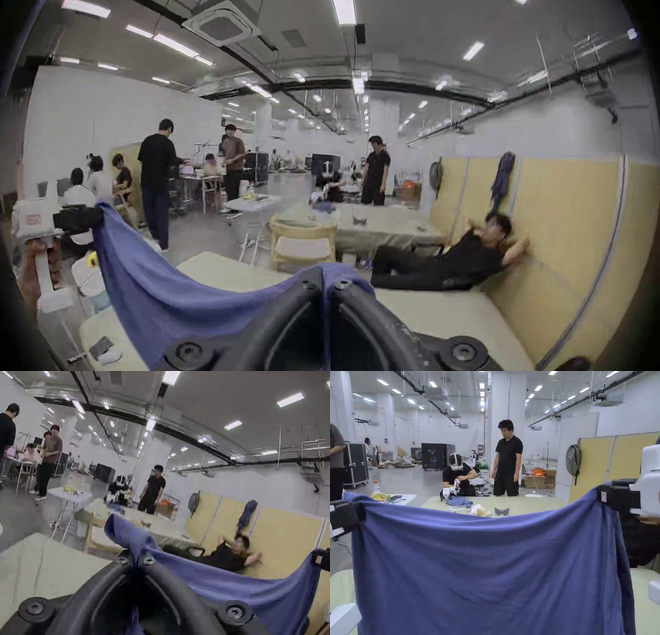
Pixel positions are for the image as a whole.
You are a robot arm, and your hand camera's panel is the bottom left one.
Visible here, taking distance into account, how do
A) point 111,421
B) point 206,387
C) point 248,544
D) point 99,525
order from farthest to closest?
point 111,421 > point 206,387 > point 248,544 > point 99,525

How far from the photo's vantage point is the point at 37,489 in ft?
8.427

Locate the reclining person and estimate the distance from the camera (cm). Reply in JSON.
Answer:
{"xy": [232, 552], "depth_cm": 162.1}

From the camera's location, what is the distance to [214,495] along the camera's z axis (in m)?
2.961

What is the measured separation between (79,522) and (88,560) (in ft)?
3.933

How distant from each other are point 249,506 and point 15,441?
20.734ft

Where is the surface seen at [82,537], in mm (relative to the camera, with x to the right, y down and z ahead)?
(-1280, 588, 1976)

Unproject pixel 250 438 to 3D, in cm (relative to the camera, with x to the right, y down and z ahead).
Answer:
(480.7, -324.6, 638.8)

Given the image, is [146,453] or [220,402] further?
[146,453]

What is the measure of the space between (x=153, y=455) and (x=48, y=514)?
213.99 inches

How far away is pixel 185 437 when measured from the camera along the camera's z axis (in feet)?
20.314

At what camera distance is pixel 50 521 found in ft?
6.194

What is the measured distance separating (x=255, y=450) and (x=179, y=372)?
7429 mm

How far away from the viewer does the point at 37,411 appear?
11.071 ft

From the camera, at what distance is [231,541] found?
1.817m

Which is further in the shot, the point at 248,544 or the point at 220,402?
the point at 220,402

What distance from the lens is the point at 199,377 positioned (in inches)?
144.59

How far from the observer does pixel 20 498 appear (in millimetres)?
1919
